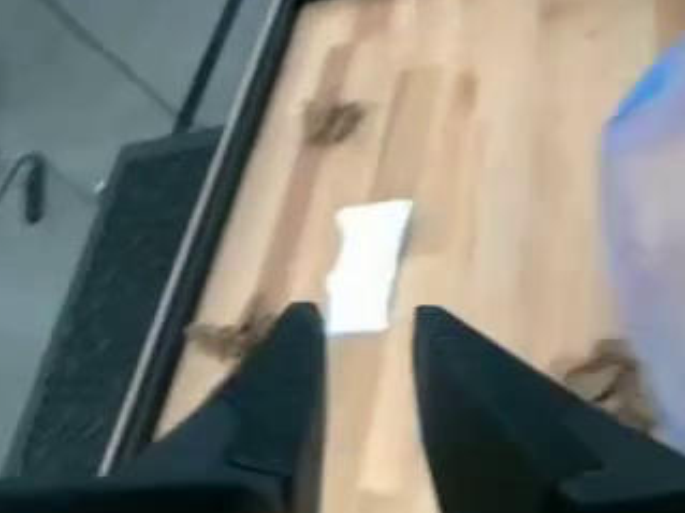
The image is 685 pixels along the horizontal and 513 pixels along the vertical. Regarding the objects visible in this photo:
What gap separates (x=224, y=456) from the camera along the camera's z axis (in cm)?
6.1

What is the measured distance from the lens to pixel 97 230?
1.06 metres

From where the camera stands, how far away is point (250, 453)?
62mm

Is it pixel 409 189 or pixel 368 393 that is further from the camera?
pixel 409 189

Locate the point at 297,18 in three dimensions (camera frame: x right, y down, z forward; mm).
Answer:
(-51, -270, 772)

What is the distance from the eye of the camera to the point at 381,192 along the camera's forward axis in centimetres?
59.8

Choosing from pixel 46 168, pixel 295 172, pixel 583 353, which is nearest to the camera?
pixel 583 353

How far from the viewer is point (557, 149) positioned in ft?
1.79

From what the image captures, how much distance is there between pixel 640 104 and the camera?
0.934 ft

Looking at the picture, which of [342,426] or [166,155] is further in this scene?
[166,155]

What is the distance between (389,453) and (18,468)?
0.61m

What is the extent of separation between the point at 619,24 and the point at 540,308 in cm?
26.5

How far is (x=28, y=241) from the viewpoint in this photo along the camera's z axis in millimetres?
2180

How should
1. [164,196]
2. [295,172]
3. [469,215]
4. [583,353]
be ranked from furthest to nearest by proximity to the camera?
[164,196], [295,172], [469,215], [583,353]

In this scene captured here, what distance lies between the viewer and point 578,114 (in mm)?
553

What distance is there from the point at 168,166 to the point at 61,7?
233.8 centimetres

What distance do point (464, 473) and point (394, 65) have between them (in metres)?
0.63

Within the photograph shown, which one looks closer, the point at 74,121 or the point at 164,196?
the point at 164,196

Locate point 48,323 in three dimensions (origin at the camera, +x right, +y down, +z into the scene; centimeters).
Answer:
(-83.3, 18.7, 194.4)

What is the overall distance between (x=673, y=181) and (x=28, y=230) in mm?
2246

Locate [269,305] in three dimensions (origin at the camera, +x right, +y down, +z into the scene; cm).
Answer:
(-6.2, 4.1, 58.5)

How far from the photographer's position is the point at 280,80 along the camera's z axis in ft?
2.40

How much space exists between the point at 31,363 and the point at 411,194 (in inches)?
64.24
